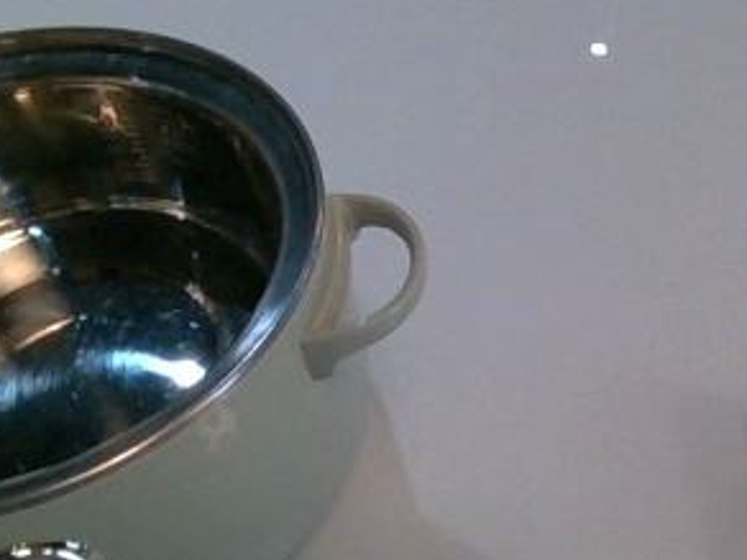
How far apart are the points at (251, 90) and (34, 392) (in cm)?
16.0
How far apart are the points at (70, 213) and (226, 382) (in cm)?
16.5
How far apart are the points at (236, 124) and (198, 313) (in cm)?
10.1
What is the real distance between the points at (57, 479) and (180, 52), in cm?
21.5
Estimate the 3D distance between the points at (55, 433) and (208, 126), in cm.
14.3
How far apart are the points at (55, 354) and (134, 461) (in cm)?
16.2
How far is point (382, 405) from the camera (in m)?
0.494
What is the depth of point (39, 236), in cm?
41.7
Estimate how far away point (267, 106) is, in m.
0.414
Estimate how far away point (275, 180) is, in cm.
39.9
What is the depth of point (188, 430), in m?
0.314
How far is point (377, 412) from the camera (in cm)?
49.3
